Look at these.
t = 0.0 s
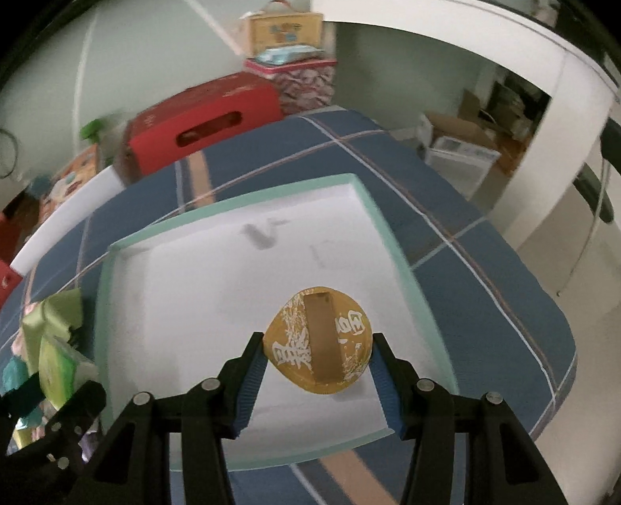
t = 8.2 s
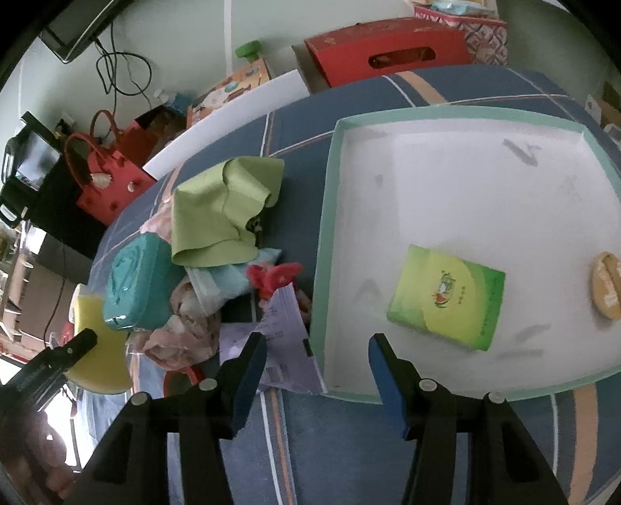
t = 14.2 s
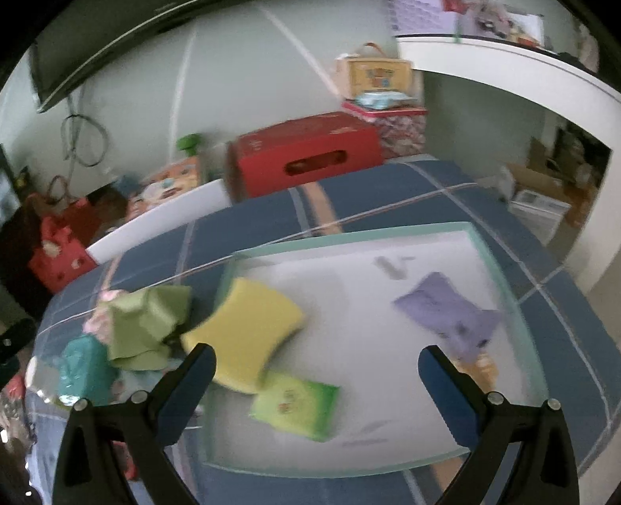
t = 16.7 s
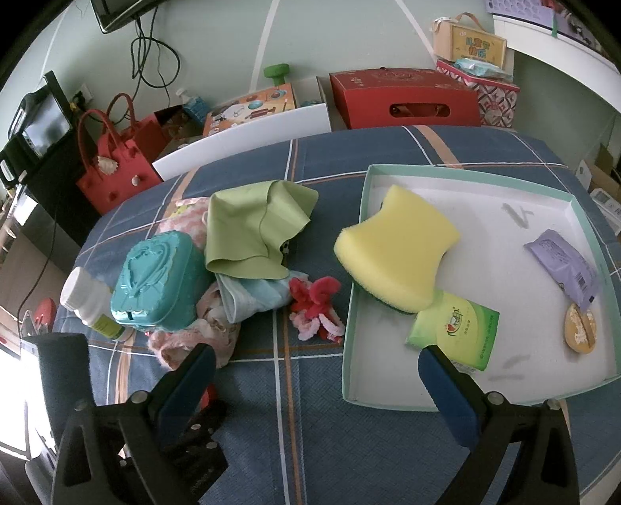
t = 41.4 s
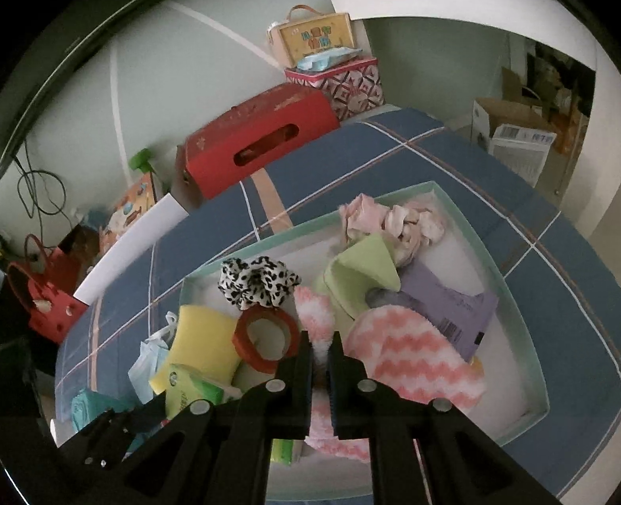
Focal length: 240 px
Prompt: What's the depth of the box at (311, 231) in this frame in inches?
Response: approx. 9.5 in

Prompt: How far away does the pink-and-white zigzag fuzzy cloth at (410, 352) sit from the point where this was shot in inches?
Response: approx. 5.0 in

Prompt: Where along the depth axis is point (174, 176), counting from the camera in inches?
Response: approx. 18.3 in

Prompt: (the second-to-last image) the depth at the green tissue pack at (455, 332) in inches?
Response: approx. 5.4 in

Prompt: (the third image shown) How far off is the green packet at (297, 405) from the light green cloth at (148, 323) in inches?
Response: approx. 7.1 in

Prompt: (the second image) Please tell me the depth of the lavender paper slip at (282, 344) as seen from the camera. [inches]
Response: approx. 5.0 in

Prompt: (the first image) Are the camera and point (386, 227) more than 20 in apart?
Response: no

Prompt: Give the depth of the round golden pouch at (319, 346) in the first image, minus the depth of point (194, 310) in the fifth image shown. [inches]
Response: -3.7 in

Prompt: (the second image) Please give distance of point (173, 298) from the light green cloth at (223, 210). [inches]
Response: approx. 3.2 in

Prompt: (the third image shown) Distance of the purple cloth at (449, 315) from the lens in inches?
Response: approx. 7.0 in

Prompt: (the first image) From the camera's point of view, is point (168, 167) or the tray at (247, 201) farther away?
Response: point (168, 167)

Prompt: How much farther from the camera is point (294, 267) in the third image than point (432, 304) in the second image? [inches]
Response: 6.7 in

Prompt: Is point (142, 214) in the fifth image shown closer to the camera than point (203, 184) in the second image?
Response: no

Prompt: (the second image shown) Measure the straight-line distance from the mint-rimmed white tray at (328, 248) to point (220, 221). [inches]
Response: approx. 3.7 in

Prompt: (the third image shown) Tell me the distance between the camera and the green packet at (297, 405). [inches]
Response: approx. 6.2 in

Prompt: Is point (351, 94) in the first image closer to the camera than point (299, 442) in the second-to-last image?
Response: no

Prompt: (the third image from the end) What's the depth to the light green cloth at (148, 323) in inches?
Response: approx. 8.4 in

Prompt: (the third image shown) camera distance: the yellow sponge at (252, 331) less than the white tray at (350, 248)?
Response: yes

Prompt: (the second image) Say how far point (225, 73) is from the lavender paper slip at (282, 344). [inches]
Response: approx. 30.1 in

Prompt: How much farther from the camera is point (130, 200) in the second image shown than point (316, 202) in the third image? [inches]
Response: 5.6 in

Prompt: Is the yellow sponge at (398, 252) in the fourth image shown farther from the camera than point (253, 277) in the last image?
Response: no

